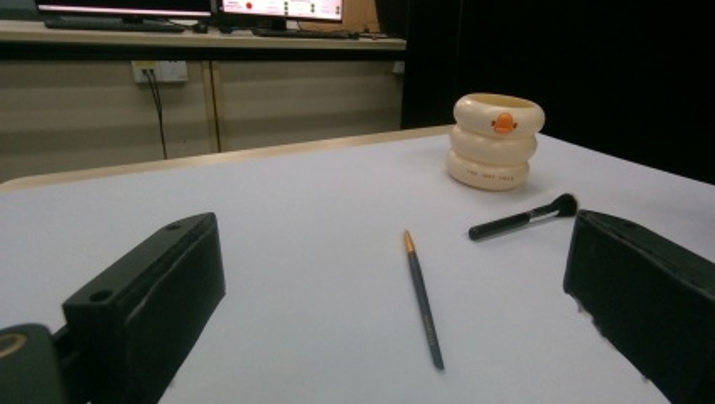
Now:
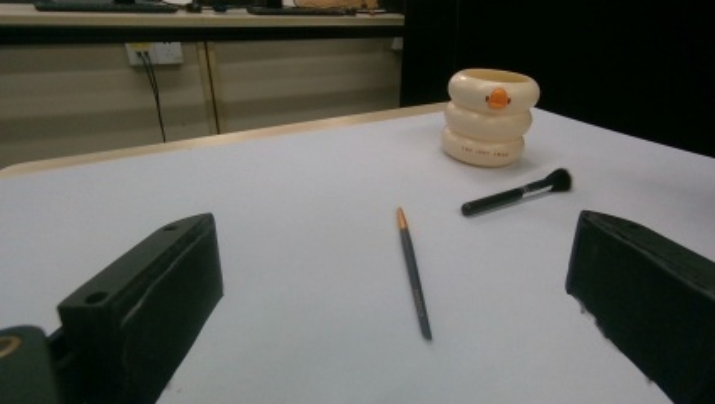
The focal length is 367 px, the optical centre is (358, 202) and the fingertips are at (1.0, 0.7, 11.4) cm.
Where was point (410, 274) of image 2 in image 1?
[418, 299]
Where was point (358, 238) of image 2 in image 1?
[364, 260]
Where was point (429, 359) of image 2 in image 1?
[441, 389]
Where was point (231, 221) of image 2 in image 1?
[235, 237]
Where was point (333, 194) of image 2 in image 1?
[338, 215]
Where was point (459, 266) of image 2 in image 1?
[468, 292]
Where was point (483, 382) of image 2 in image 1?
out of view
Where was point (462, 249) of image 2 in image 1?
[471, 274]
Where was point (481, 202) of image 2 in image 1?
[489, 226]
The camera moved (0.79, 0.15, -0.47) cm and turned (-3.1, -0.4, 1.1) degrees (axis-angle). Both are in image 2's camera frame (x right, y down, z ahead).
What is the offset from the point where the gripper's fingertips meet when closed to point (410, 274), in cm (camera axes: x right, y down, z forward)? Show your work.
Match in image 1: (418, 299)
Lens distortion: small
Without the rotation = (418, 299) rotated by (3.1, 0.4, -1.1) degrees = (422, 277)
Parallax in x = 422 - 410 = 12 px
Pixels from centre = 422 - 358 = 64 px
Depth = (focal length · move right - pixels from centre · move ahead) / parallax = (367 · 0.79 - 64 · (-0.47)) / 12 = (289.93 - (-30.08)) / 12 = 320.01 / 12 = 26.7 cm
Right of the camera = (x - centre x) · depth / focal length = (410 - 358) · 26.7 / 367 = 3.8 cm
Down from the camera = (y - centre y) · depth / focal length = (274 - 202) · 26.7 / 367 = 5.2 cm
Offset = (right, down, depth) - fingertips = (3.8, 5.2, 26.7) - (1.0, 0.7, 11.4) = (2.8, 4.5, 15.3) cm
Is that point where the fingertips would close? no
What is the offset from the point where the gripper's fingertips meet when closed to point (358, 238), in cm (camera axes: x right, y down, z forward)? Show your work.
Match in image 1: (364, 260)
Lens distortion: small
Without the rotation = (364, 260) rotated by (3.1, 0.4, -1.1) degrees = (367, 240)
Parallax in x = 367 - 358 = 9 px, too small to triangulate
Estimated depth ≈ 30.2 cm
Right of the camera = (x - centre x) · depth / focal length = (358 - 358) · 30.2 / 367 = 0.0 cm
Down from the camera = (y - centre y) · depth / focal length = (238 - 202) · 30.2 / 367 = 3.0 cm
Offset = (right, down, depth) - fingertips = (0.0, 3.0, 30.2) - (1.0, 0.7, 11.4) = (-1.0, 2.3, 18.8) cm
Is that point where the fingertips would close? no
